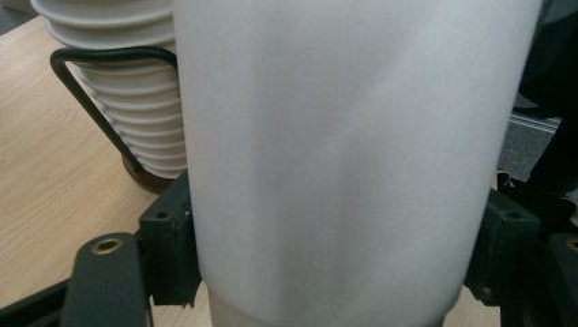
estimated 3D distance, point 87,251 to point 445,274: 76 mm
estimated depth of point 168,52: 155 mm
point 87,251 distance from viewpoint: 63 mm
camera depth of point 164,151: 214 mm
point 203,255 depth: 70 mm
